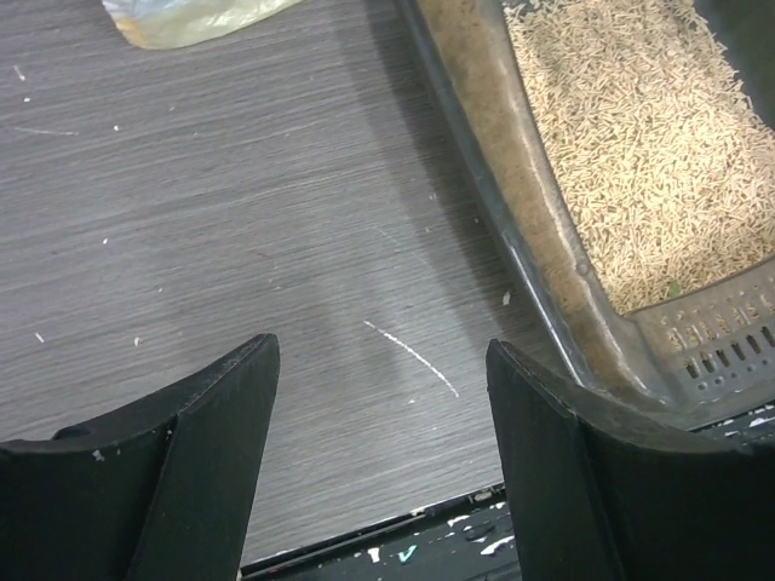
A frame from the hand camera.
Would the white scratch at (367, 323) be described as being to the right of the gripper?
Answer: no
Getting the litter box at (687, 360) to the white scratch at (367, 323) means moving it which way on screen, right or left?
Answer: left
